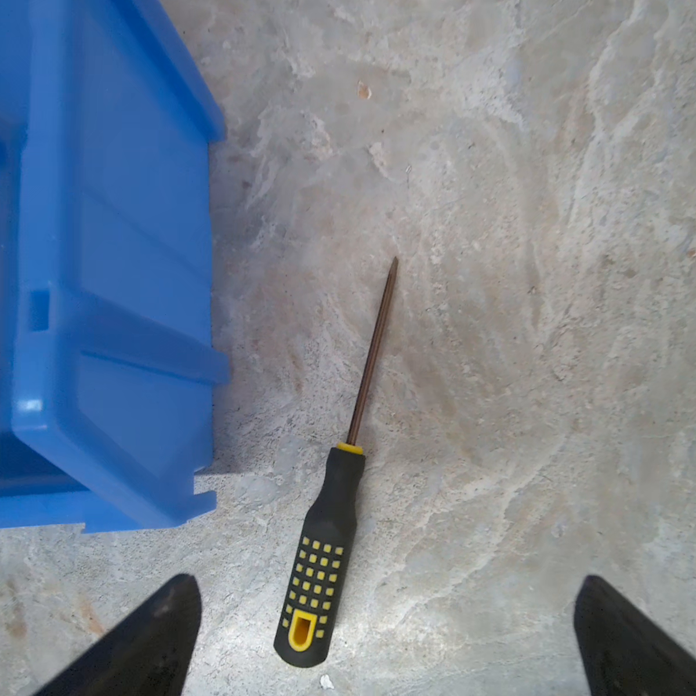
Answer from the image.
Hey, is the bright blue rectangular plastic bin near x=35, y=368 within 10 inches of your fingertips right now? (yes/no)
yes

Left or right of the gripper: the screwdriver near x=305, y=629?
left

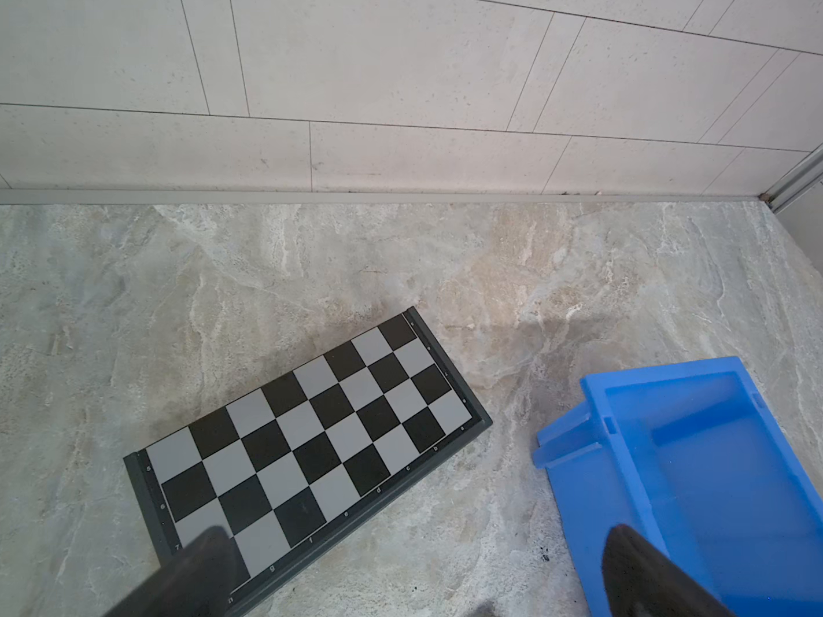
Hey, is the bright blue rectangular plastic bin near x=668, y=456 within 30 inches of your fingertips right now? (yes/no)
yes

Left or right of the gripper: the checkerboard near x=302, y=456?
left

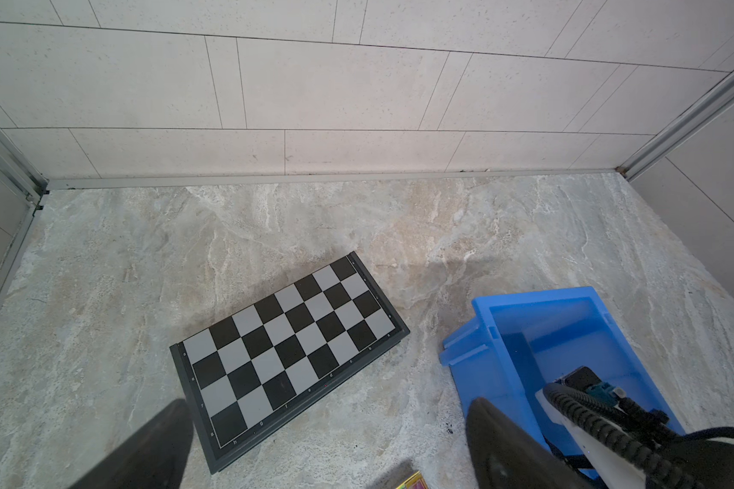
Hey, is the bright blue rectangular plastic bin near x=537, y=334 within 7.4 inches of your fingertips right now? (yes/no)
no

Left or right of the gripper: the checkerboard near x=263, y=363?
left

